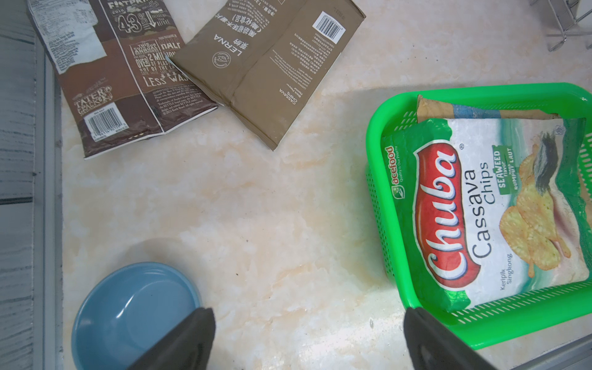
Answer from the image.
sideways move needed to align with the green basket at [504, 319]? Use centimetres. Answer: Right by 21.5 centimetres.
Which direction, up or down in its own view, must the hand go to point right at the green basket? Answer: Down.
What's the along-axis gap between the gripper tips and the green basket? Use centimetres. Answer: 7.7 centimetres.
